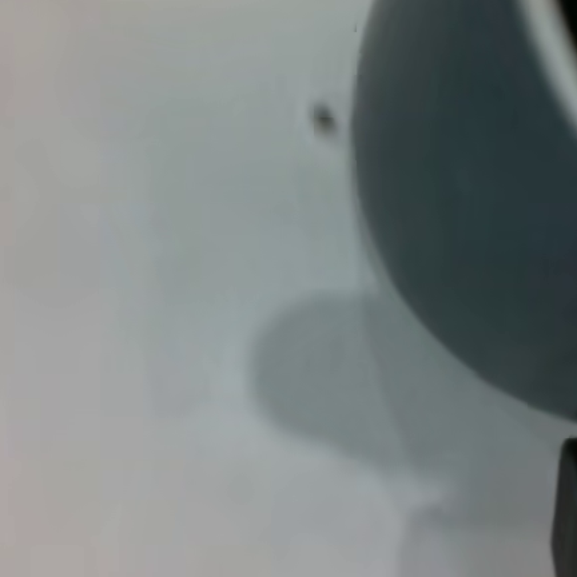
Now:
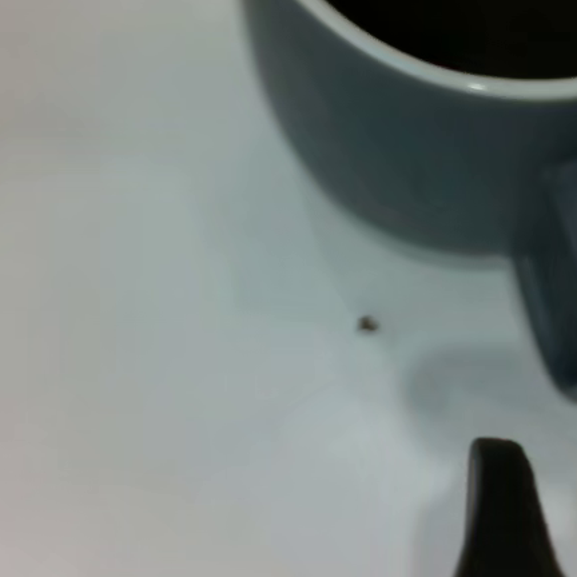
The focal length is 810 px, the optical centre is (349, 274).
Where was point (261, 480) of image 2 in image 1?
[184, 316]
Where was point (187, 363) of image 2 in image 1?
[105, 164]
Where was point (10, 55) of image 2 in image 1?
out of view
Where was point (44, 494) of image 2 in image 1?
out of view
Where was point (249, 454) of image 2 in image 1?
[172, 284]
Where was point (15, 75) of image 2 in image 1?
out of view
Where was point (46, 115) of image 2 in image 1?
out of view
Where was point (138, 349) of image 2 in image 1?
[42, 137]
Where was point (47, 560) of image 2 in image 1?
out of view
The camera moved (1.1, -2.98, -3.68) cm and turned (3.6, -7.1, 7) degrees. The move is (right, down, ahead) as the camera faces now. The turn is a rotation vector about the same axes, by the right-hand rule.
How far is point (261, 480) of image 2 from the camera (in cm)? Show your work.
In image 1: (184, 316)
Lens distortion: small
Without the rotation = (184, 316) rotated by (-3.6, 7.1, -7) degrees = (295, 380)
Parallax in y = 380 − 480 = -100 px
Pixels from centre = 380 − 274 = 106 px
Depth = (focal length × move down − pixels from centre × move ahead) ÷ parallax = (810 × (-2.98) − 106 × (-3.68)) ÷ (-100) = (-2413.8 − (-390.08)) ÷ (-100) = -2023.72 ÷ (-100) = 20.2 cm
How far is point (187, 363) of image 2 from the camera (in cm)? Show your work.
In image 1: (105, 164)
Lens distortion: small
Without the rotation = (105, 164) rotated by (-3.6, 7.1, -7) degrees = (204, 241)
Parallax in y = 241 − 363 = -122 px
Pixels from centre = 241 − 274 = -33 px
Depth = (focal length × move down − pixels from centre × move ahead) ÷ parallax = (810 × (-2.98) − (-33) × (-3.68)) ÷ (-122) = (-2413.8 − 121.44) ÷ (-122) = -2535.24 ÷ (-122) = 20.8 cm
